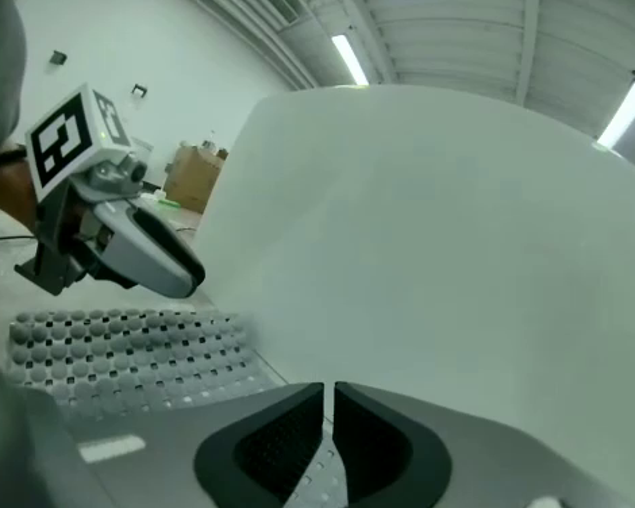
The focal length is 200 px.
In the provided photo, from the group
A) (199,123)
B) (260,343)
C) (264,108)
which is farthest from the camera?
(199,123)

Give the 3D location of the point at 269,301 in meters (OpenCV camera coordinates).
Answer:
(-0.088, 0.086, 0.359)

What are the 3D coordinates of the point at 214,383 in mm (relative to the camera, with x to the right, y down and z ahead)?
(-150, 177, 238)

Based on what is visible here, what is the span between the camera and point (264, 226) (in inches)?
15.73

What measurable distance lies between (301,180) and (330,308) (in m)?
0.230

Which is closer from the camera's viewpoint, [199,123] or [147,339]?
[147,339]

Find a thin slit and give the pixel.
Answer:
[328, 388]

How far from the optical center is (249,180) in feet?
1.505

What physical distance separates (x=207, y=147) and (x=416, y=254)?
98.83 inches

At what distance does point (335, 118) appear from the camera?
1.149ft

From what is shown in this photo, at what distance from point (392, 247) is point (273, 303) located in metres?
0.223

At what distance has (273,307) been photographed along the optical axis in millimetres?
352

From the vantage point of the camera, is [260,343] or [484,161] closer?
[484,161]

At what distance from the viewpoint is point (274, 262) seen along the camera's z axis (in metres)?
0.367

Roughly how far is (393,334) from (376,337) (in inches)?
0.94

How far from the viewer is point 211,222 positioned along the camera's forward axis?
528 millimetres

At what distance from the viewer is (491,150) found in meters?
0.203

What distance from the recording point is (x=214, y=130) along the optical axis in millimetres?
2482
